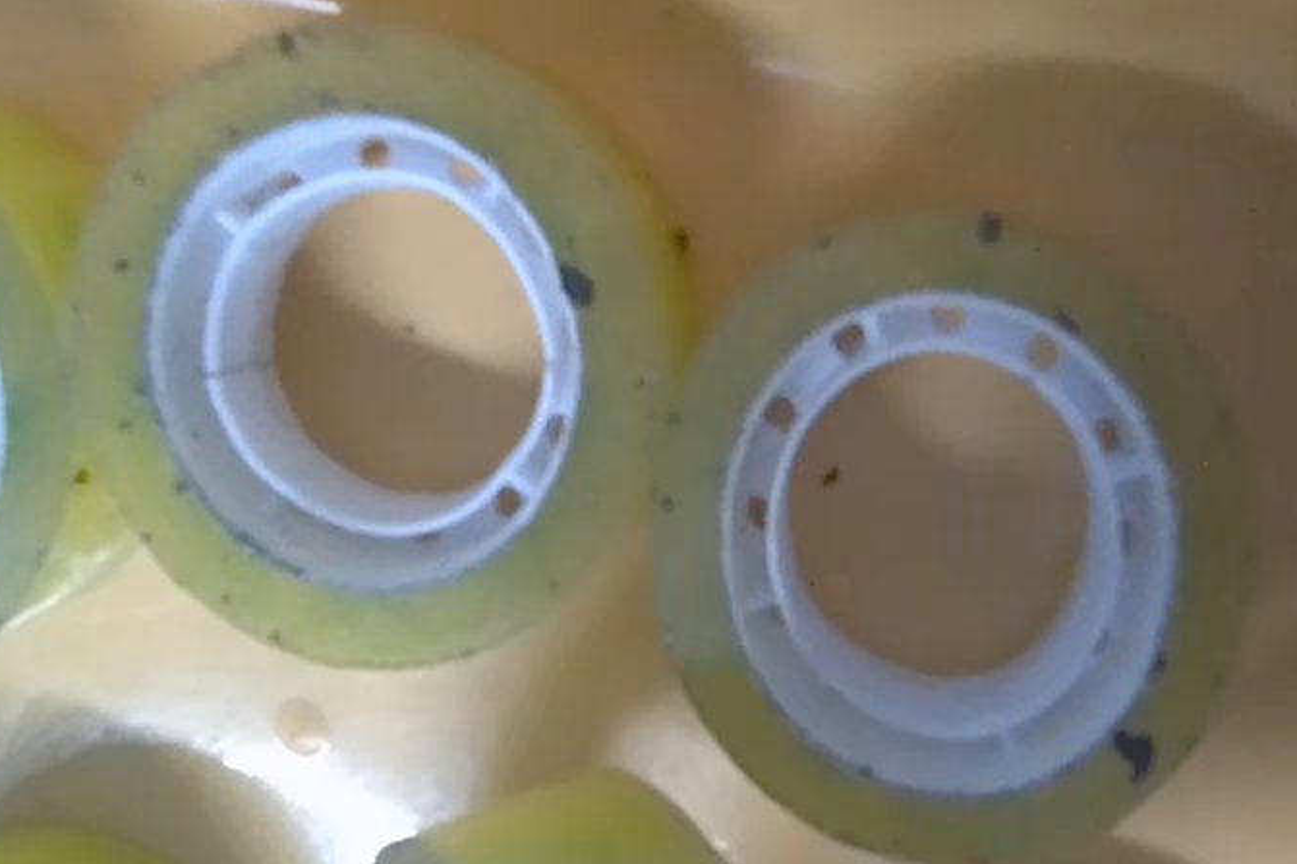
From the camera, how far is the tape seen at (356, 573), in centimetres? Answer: I'd estimate 10.7 centimetres.
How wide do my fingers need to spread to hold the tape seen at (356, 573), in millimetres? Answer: Approximately 47 millimetres.
